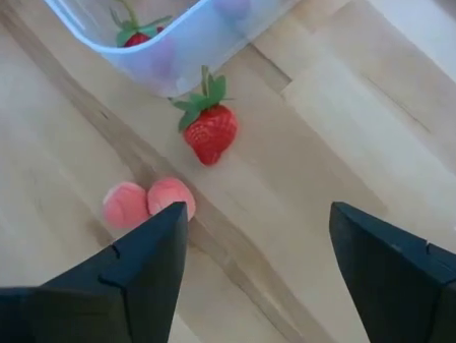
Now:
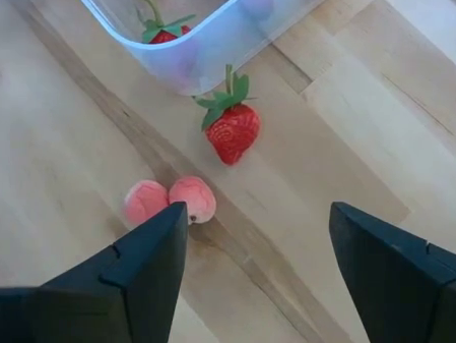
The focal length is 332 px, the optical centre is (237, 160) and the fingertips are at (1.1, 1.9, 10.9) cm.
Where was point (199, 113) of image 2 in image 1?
[176, 114]
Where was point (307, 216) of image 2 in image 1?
[287, 216]
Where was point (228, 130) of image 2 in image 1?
[204, 132]
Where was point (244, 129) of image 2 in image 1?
[221, 130]
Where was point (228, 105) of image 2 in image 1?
[204, 106]
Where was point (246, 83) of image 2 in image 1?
[222, 85]
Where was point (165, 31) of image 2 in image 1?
[140, 32]
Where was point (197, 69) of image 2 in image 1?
[174, 71]
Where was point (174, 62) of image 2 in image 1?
[145, 65]
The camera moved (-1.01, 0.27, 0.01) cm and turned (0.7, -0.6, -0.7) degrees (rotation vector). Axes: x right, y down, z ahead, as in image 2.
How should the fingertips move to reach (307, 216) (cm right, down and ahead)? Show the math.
Match in image 1: (287, 216)
Lens distortion: small
Corrected for the turn = (287, 216) rotated by (-0.7, 0.6, 0.7) degrees = (290, 221)
Shift in x = 290 - 307 = -17 px
Pixels from centre = 290 - 237 = 53 px
Depth = (focal length * move right - pixels from centre * move ahead) / shift = (332 * (-1.01) - 53 * 0.01) / (-17) = (-335.32 - 0.53) / (-17) = -335.85 / (-17) = 19.8 cm
Right of the camera = (x - centre x) * depth / focal length = (307 - 237) * 19.8 / 332 = 4.2 cm
Down from the camera = (y - centre y) * depth / focal length = (216 - 160) * 19.8 / 332 = 3.3 cm
From the fingertips = (right, down, depth) - fingertips = (4.2, 3.3, 19.8) - (1.1, 1.9, 10.9) = (3.1, 1.4, 8.9) cm
Between the fingers? no
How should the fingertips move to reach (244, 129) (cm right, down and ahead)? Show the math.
Match in image 1: (221, 130)
Lens distortion: small
Corrected for the turn = (221, 130) rotated by (-0.7, 0.6, 0.7) degrees = (225, 134)
Shift in x = 225 - 244 = -19 px
Pixels from centre = 225 - 237 = -12 px
Depth = (focal length * move right - pixels from centre * move ahead) / shift = (332 * (-1.01) - (-12) * 0.01) / (-19) = (-335.32 - (-0.12)) / (-19) = -335.2 / (-19) = 17.6 cm
Right of the camera = (x - centre x) * depth / focal length = (244 - 237) * 17.6 / 332 = 0.4 cm
Down from the camera = (y - centre y) * depth / focal length = (129 - 160) * 17.6 / 332 = -1.6 cm
From the fingertips = (right, down, depth) - fingertips = (0.4, -1.6, 17.6) - (1.1, 1.9, 10.9) = (-0.7, -3.5, 6.7) cm
Between the fingers? no
